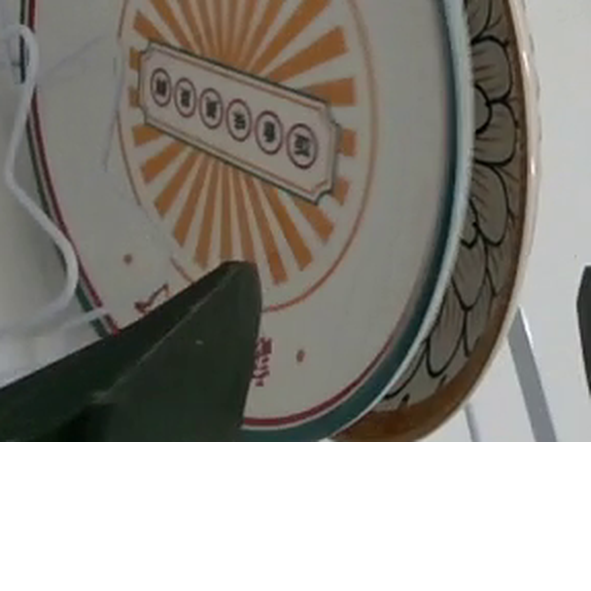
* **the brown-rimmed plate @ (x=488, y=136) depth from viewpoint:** 19.0 cm
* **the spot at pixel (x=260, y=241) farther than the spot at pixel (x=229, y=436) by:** 10.6 cm
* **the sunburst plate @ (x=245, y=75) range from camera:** 23.6 cm
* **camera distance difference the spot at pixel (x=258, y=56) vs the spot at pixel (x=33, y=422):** 14.9 cm
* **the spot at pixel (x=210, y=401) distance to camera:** 12.3 cm
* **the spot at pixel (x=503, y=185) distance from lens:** 18.7 cm
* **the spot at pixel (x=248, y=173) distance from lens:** 24.1 cm
